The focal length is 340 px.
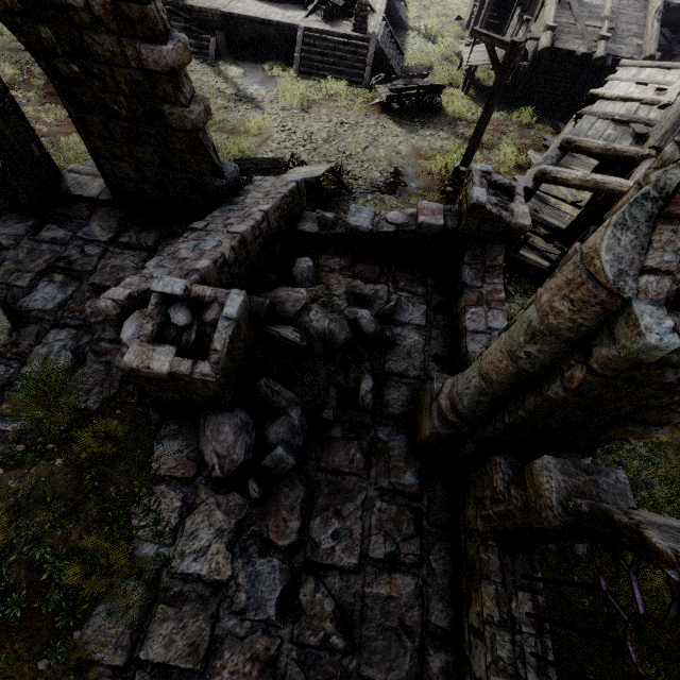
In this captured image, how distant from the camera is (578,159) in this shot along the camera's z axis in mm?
15070

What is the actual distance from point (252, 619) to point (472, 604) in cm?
303

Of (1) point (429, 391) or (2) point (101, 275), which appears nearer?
(1) point (429, 391)

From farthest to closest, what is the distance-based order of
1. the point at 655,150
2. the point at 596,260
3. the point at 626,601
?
the point at 655,150 > the point at 626,601 > the point at 596,260

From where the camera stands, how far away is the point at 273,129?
578 inches

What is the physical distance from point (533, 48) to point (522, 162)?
20.9 feet

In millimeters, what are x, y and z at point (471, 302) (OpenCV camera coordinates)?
(2703, -777, 7004)

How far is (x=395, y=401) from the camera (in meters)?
6.61

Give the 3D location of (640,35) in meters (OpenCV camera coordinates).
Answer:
(14.03, -14.23, 15.89)

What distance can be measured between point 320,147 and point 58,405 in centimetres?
1315

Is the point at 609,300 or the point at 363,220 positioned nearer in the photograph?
the point at 609,300

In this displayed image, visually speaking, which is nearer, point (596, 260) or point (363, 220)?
point (596, 260)

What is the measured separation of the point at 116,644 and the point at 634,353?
6718mm

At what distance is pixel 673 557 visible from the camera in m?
2.20

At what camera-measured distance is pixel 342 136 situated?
14.9 meters

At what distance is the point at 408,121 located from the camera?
52.7 feet

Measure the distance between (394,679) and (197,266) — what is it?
677 cm

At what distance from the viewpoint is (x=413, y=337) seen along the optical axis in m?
7.44

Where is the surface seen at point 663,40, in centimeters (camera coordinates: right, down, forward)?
(1685, -1557, 1770)

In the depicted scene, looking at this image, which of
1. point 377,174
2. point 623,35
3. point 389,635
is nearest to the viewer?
point 389,635

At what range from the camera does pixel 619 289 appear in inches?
102

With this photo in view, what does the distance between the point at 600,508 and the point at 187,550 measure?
526 centimetres

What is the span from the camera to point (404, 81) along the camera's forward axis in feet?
54.4
